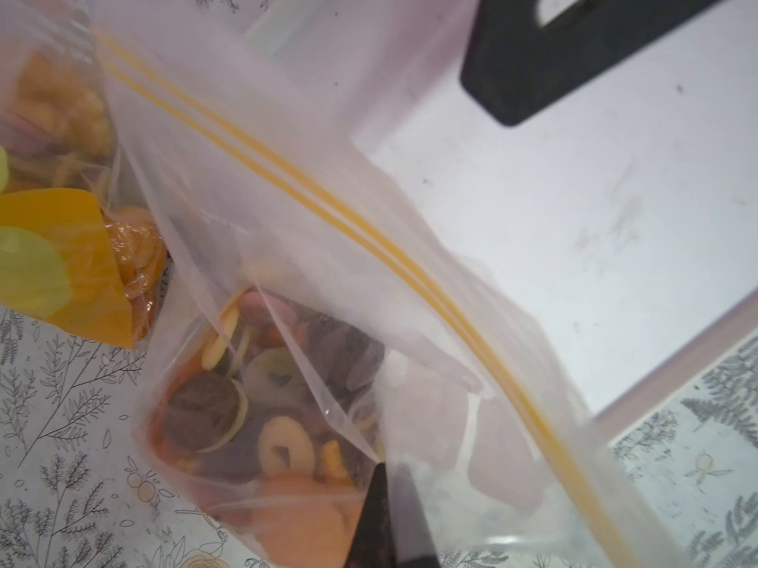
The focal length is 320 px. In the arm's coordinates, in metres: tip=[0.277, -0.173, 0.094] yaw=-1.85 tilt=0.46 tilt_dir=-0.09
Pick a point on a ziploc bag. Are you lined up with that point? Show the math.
Ziploc bag: pixel (366, 365)
Spot straight below the gripper: (408, 391)
Error right in the image ≈ -0.023 m
Error up in the image ≈ 0.013 m
Image right, in the arm's axes = (cos(yaw), sin(yaw)) = (cos(-1.85), sin(-1.85)) = (-0.276, -0.961)
Image up, in the arm's axes = (-sin(yaw), cos(yaw)) = (0.961, -0.276)
Move = error right × image right + error up × image up = -0.023 × (-0.276, -0.961) + 0.013 × (0.961, -0.276) = (0.019, 0.019) m
Target = tip + move = (0.277, -0.173) + (0.019, 0.019) = (0.296, -0.154) m
Length of the move = √(0.019² + 0.019²) = 0.027 m
Lined up (within 0.02 m)? 0.027 ≥ 0.02, so no
